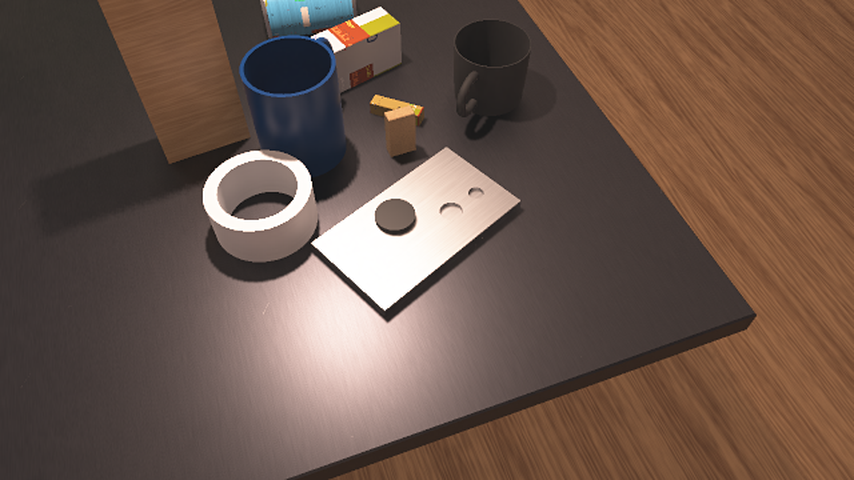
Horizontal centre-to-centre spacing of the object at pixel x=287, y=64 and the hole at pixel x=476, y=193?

20 cm.

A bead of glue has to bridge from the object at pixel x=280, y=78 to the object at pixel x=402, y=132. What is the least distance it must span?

4 cm.

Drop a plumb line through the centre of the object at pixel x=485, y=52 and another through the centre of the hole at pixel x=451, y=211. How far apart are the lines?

19 cm.

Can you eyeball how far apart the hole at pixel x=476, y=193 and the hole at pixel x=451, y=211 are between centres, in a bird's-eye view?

3 cm.

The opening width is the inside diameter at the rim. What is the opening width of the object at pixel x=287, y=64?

8 cm.

